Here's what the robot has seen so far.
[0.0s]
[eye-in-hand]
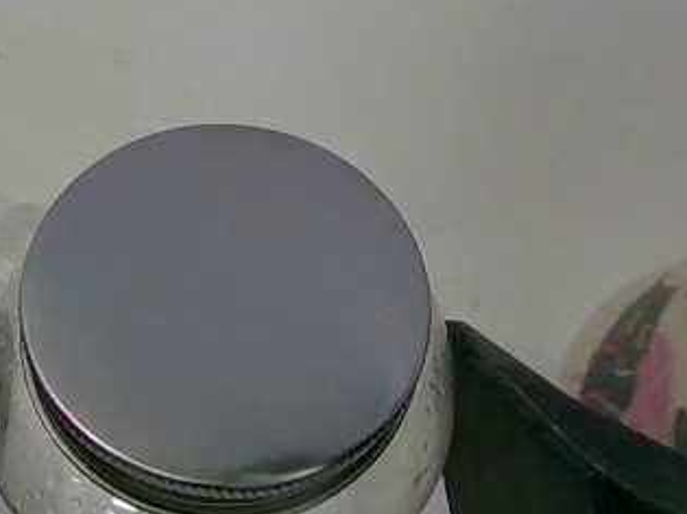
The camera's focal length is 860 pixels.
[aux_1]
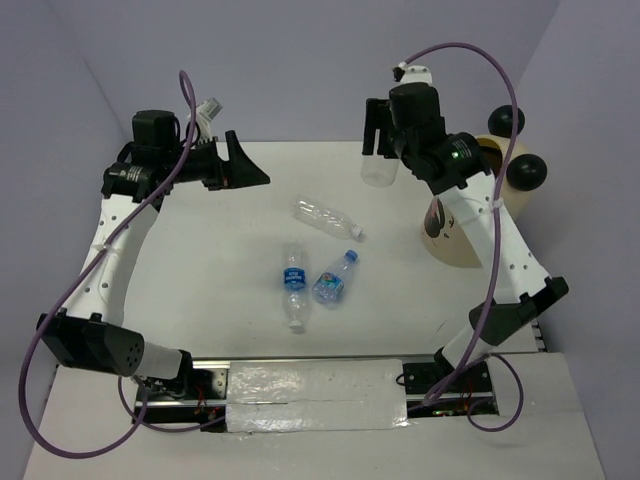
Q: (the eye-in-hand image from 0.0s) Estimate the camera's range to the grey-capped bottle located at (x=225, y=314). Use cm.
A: 10.6
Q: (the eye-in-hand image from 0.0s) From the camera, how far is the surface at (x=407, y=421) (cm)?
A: 12.1
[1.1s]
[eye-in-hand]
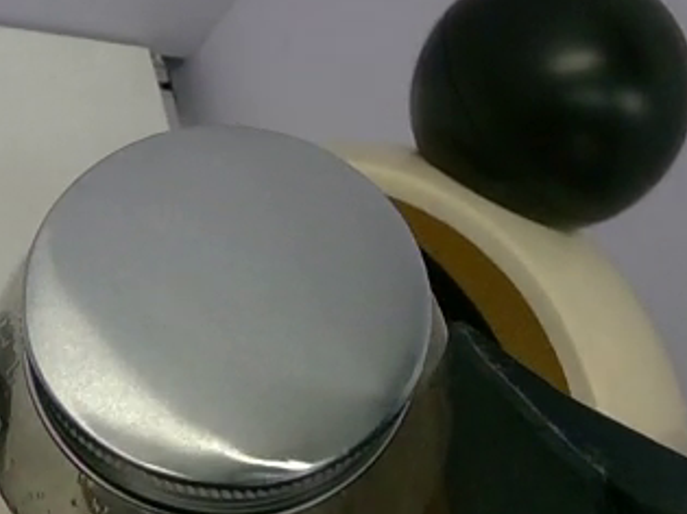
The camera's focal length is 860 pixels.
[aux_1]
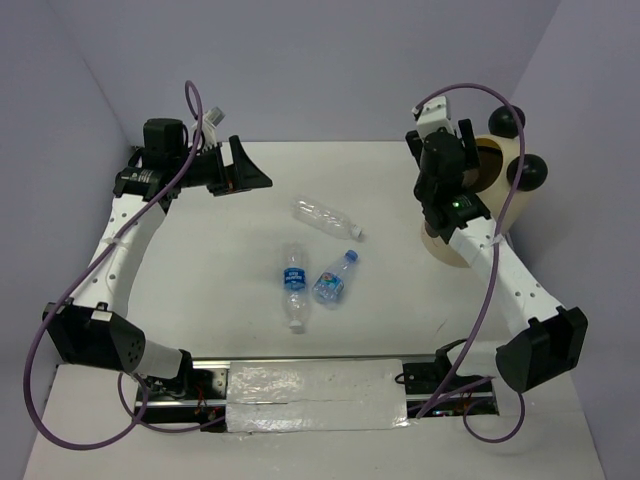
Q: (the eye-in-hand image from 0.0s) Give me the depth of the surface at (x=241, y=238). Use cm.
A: 11.2
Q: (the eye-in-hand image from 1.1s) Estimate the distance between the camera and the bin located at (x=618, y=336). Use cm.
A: 22.5
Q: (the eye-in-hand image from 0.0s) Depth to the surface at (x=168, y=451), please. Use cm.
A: 9.6
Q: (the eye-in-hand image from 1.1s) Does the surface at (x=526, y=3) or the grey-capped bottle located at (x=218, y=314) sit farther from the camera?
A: surface at (x=526, y=3)
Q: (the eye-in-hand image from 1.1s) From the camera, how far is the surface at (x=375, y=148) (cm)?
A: 24.9
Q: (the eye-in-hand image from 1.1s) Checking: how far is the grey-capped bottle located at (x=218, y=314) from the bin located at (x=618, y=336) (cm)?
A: 14.8
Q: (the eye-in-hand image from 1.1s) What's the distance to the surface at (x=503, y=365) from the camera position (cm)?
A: 12.2
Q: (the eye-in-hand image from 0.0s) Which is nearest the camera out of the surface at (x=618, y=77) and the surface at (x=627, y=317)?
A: surface at (x=627, y=317)
